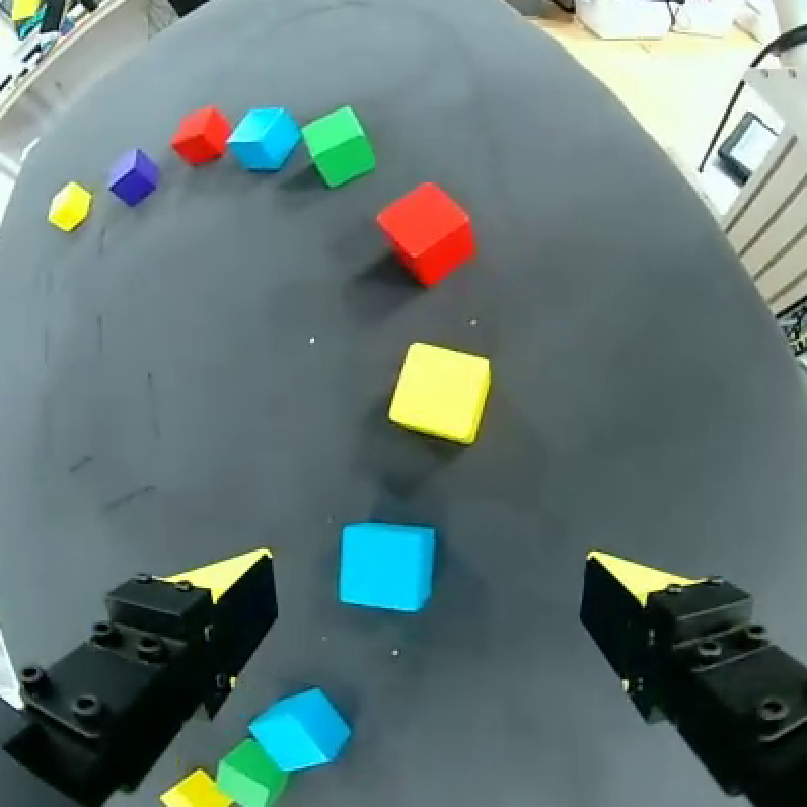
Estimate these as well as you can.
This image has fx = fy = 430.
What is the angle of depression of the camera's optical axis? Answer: 73 degrees
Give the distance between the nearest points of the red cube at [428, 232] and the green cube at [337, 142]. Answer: 5.3 centimeters
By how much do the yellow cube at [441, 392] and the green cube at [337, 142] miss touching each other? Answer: 12.0 centimeters
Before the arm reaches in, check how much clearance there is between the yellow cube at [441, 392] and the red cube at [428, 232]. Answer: 3.5 centimeters
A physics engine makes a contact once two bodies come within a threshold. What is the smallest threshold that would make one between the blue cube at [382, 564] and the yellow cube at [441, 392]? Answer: 3.3 centimeters
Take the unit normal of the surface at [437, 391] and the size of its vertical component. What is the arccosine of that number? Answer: 0 degrees
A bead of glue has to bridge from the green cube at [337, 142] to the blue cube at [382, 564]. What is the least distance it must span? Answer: 17.7 centimeters
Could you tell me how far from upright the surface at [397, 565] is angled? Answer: 88 degrees
